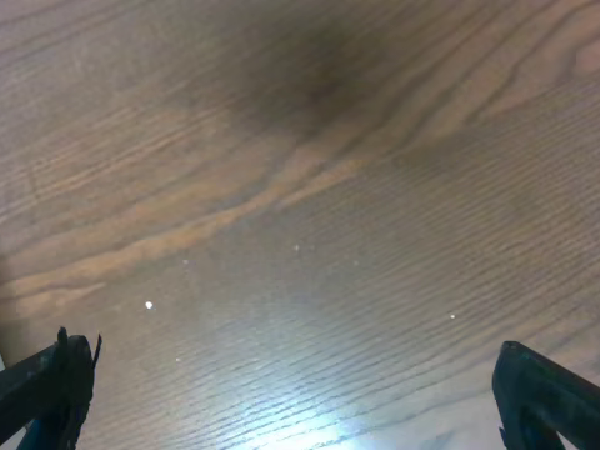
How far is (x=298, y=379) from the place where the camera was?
277mm

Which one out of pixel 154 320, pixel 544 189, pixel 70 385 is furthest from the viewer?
pixel 154 320

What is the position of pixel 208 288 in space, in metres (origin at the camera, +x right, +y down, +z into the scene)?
(-0.066, 0.045, 0.288)

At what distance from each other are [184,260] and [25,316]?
13.2 centimetres

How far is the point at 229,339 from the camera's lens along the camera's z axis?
0.932 ft

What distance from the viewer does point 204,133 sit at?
298 mm

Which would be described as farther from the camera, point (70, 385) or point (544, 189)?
point (544, 189)

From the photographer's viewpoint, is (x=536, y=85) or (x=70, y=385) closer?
(x=70, y=385)

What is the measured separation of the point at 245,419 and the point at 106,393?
10.4 centimetres

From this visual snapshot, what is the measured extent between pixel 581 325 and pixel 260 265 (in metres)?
0.213

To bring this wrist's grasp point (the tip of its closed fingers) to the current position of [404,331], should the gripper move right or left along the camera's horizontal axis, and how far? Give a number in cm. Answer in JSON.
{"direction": "right", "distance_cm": 7.2}

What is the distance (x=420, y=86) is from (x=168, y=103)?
0.185 metres

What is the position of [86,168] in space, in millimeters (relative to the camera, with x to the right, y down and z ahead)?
(-163, -44, 305)

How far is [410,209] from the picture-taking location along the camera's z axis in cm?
27.8

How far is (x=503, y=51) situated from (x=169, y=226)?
265 millimetres

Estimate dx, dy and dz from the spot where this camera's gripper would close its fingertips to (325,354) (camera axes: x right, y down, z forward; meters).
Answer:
(0.019, 0.054, 0.182)

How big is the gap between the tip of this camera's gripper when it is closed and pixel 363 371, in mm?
195

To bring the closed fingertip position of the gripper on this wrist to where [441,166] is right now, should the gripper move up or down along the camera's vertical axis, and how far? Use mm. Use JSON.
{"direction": "up", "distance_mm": 74}

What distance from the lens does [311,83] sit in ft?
0.959

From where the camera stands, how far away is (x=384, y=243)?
27.8 centimetres

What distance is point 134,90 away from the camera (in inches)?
12.06

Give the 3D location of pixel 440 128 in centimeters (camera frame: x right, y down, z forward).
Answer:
(9.7, -6.7, 28.0)

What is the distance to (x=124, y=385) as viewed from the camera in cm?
28.9

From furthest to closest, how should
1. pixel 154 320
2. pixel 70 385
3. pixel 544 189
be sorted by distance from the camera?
pixel 154 320
pixel 544 189
pixel 70 385

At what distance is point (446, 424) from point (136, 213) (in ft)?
0.852

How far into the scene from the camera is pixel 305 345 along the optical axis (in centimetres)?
27.8

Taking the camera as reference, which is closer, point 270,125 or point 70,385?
point 70,385
